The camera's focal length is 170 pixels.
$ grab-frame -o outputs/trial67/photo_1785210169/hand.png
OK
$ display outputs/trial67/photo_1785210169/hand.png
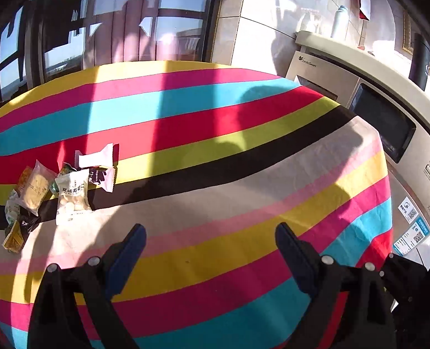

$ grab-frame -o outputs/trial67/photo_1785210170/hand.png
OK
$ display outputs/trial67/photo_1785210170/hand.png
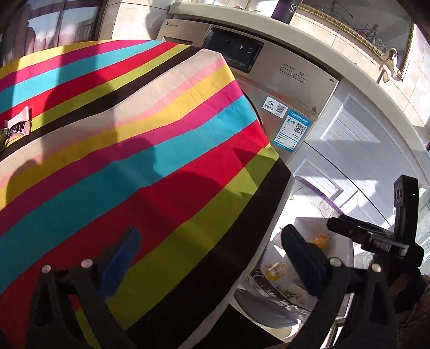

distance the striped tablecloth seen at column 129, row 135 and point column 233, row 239 0.239 metres
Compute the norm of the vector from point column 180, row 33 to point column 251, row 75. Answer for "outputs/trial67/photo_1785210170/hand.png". 0.282 metres
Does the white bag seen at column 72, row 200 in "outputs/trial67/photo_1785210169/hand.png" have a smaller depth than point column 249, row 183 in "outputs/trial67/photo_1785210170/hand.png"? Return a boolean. True
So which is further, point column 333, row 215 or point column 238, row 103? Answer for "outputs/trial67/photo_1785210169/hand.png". Point column 238, row 103
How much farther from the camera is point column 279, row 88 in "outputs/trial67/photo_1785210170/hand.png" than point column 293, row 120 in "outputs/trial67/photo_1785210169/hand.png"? 0.068 metres
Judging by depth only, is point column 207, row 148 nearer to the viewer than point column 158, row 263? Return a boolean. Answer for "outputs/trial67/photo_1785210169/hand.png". False
